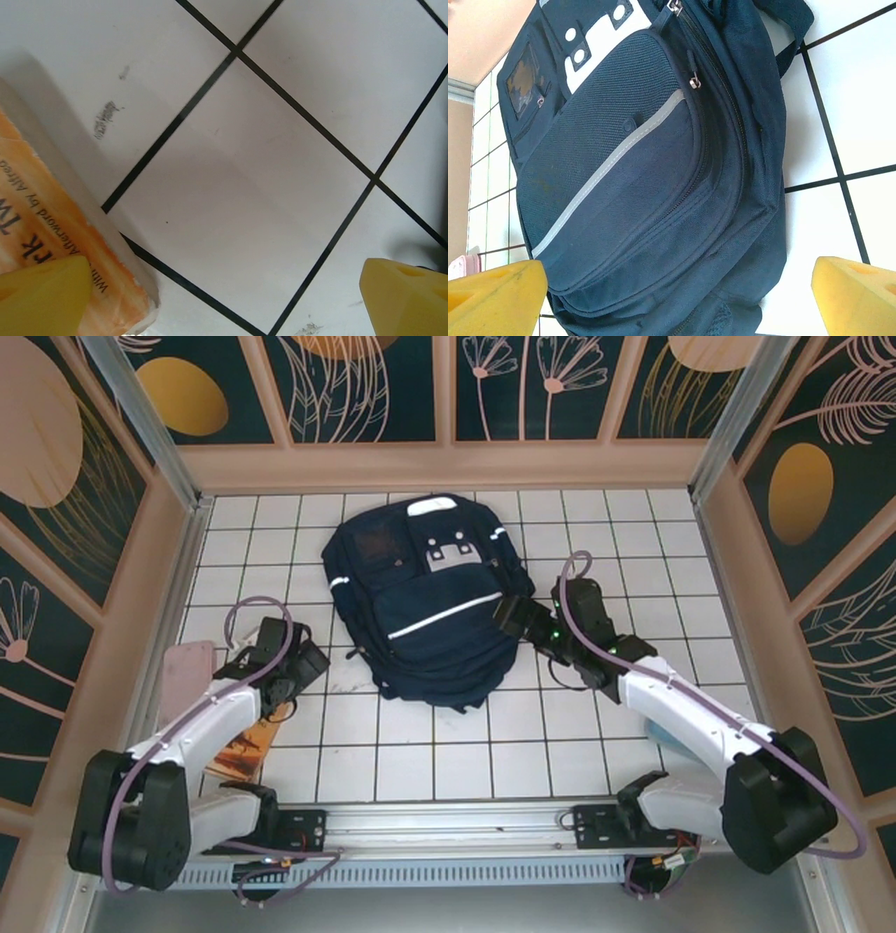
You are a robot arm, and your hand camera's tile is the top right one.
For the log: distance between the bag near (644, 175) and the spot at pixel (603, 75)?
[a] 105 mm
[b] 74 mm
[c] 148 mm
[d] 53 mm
a
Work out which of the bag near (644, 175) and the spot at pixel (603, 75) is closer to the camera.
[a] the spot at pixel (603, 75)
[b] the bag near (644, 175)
b
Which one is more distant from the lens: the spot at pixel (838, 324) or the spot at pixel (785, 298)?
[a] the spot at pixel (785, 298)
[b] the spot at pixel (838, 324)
a
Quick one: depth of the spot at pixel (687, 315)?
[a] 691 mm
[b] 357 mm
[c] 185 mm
c
